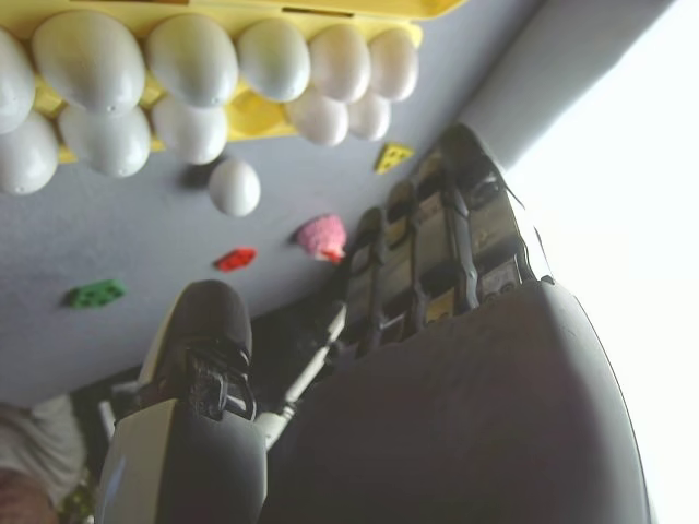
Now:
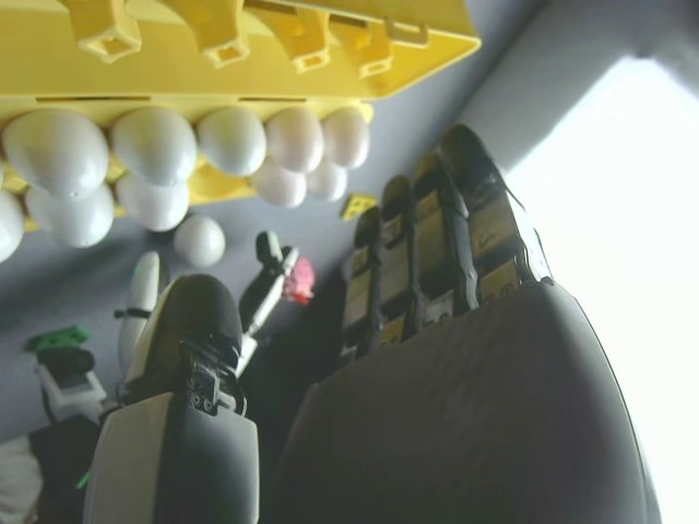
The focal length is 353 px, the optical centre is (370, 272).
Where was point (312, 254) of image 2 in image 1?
[345, 210]
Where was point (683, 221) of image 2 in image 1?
out of view
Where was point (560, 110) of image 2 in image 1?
[629, 39]
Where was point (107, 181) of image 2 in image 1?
[143, 106]
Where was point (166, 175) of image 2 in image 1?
[207, 94]
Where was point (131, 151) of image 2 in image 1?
[169, 65]
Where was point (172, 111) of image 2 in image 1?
[211, 21]
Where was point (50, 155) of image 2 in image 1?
[85, 64]
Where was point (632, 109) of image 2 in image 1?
out of view
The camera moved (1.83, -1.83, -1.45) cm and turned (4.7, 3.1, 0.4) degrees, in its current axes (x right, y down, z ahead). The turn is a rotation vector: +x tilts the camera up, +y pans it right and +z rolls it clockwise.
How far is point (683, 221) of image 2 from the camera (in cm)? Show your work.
In image 1: out of view, so can't triangulate
Depth: about 27.4 cm
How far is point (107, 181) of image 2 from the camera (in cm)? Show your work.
In image 1: (143, 106)
Lens distortion: small
Without the rotation = (143, 106) rotated by (-4.7, -3.1, -0.4) degrees = (123, 136)
Disparity in y = 136 - 181 = -45 px
Pixels from centre = 136 - 272 = -136 px
Depth = (focal length * move down - pixels from centre * move ahead) / disparity = (353 * (-1.83) - (-136) * (-1.45)) / (-45) = (-645.99 - 197.2) / (-45) = -843.19 / (-45) = 18.7 cm
